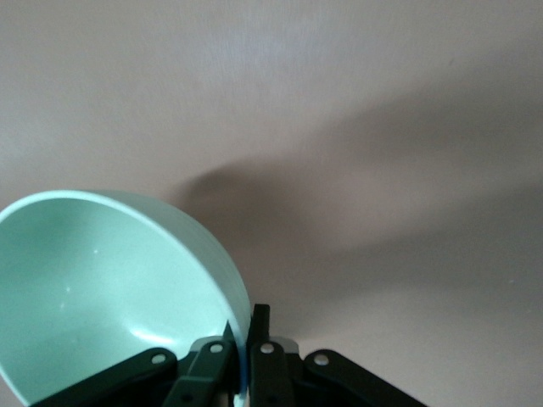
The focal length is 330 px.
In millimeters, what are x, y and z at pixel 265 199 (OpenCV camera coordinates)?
(-6, -3, 215)

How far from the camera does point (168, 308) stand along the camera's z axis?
193 millimetres

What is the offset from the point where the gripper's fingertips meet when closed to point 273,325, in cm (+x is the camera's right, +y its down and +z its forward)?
(1.1, 3.2, 8.5)

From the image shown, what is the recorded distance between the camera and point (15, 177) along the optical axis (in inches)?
10.50

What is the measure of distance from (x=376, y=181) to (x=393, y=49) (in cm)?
7.1

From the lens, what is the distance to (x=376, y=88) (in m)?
0.175

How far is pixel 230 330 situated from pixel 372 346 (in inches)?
5.67

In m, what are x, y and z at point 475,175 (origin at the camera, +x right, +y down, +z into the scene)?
(0.110, -0.016, 0.177)

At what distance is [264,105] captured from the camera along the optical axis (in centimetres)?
19.4

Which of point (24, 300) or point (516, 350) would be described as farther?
point (516, 350)

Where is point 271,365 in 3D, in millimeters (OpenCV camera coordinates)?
(-1, 52, 105)

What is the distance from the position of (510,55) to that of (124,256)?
22.3cm

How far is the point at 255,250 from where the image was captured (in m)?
0.230

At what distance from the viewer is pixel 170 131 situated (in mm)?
216

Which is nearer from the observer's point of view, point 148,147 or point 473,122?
point 473,122

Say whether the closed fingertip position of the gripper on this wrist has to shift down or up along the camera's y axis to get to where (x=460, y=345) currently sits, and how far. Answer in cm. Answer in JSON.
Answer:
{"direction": "down", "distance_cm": 3.3}

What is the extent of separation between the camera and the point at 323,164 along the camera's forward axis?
0.646 ft

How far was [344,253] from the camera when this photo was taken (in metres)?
0.213

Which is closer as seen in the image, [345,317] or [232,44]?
[232,44]

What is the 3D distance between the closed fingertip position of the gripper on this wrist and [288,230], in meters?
0.072

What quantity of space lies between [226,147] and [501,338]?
0.213 metres

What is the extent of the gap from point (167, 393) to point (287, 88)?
157mm

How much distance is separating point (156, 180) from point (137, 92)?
2.32 inches

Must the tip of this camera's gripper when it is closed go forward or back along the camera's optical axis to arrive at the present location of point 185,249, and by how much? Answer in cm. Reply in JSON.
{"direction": "back", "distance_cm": 5.1}

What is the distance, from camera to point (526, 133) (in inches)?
6.46
